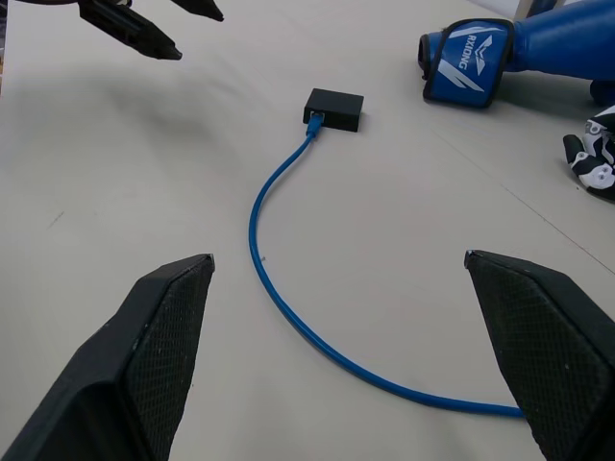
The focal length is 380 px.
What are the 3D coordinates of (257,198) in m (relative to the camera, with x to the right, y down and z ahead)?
(-0.034, -0.024, 0.285)

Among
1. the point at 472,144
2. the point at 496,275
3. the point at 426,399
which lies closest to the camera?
the point at 496,275

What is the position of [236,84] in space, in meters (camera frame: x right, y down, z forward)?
(-0.071, -0.157, 0.407)

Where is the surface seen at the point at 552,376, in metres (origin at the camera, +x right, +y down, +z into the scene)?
(0.045, 0.027, 0.068)

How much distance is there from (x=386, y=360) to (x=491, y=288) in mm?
128

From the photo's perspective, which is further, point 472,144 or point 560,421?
point 472,144

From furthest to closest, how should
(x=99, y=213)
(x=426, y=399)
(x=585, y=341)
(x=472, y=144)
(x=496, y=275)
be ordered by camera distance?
(x=472, y=144) → (x=99, y=213) → (x=426, y=399) → (x=496, y=275) → (x=585, y=341)

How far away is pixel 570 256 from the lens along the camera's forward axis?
0.268 m

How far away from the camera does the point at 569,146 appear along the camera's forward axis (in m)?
0.322

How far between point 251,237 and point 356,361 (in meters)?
0.105

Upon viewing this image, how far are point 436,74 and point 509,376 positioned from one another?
0.366 meters

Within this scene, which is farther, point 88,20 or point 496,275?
point 88,20

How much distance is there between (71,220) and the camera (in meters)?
0.265

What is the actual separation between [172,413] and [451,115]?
40.8cm

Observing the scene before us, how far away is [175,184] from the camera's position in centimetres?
29.8

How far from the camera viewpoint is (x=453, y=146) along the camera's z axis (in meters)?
0.362

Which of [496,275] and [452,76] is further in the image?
[452,76]

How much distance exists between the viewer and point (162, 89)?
0.387 m

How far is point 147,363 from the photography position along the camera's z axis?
0.205 feet

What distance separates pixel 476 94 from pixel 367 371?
31.2 cm

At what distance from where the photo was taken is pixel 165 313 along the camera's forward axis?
0.069m

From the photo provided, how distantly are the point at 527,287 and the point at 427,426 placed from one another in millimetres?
139

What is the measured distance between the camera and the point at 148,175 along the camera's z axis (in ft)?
0.993
